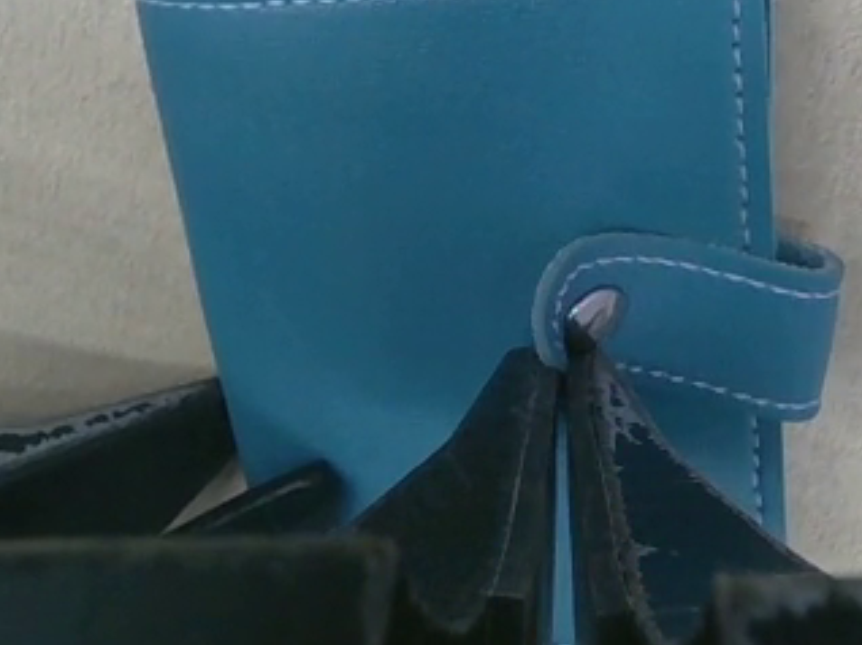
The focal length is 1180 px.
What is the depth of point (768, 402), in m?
0.153
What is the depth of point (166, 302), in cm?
17.3
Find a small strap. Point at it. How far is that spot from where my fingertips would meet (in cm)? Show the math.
Where the fingertips would meet: at (565, 387), depth ≈ 14.8 cm
Small strap: at (730, 313), depth ≈ 14.9 cm
Forward = object depth − fingertip depth = 14.9 − 14.8 = 0.1 cm
Right of the fingertips ≈ 2.1 cm
Down from the fingertips ≈ -0.9 cm
Straight-line distance = √(forward² + right² + down²) = √(0.1² + 2.1² + (-0.9)²) = 2.3 cm
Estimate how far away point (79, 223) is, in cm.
16.9
